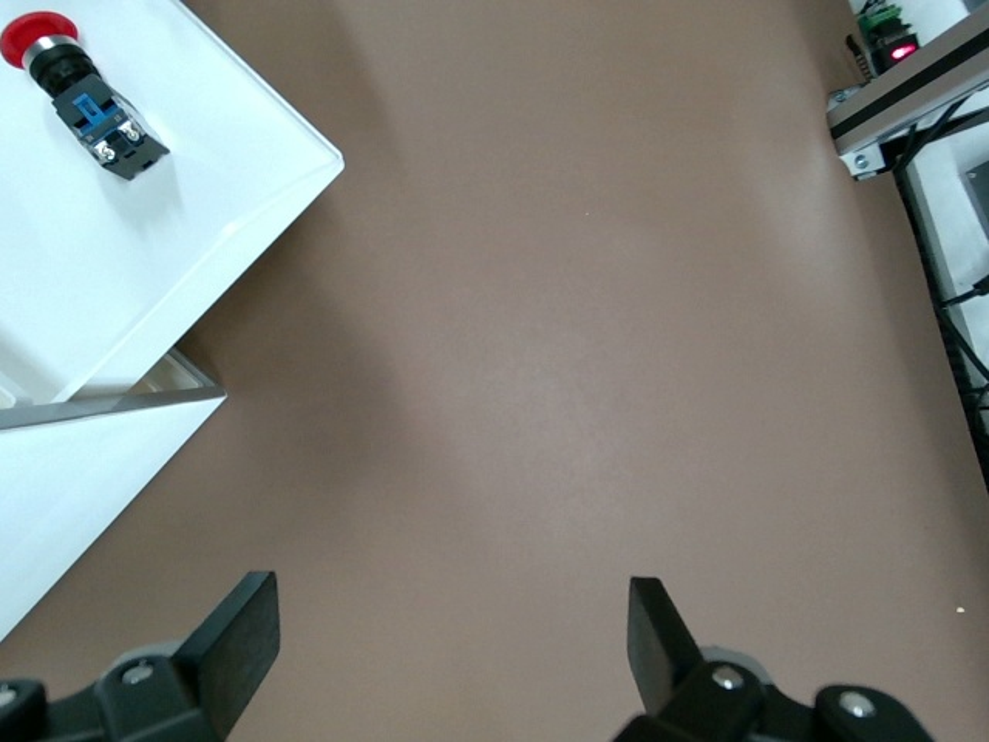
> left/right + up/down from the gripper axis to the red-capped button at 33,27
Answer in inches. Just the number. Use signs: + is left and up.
[8.9, 8.6]
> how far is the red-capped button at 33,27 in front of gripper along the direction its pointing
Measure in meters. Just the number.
0.170
